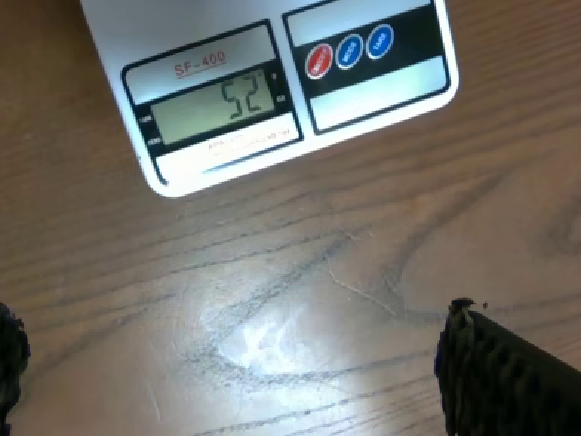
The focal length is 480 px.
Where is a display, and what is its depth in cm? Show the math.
Location: (234, 100)
Endpoints: (157, 125), (269, 89)
Span in pixels = √((269 − 157)² + (125 − 89)²) = 118 px
Real span ≈ 5.1 cm
Distance = focal length × real span ÷ span in pixels = 480 × 5.1 ÷ 118 = 20.7 cm
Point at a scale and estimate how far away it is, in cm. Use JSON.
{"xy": [267, 15], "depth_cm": 20.5}
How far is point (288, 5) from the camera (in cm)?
20.5
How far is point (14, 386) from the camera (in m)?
0.098
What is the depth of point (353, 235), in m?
0.240
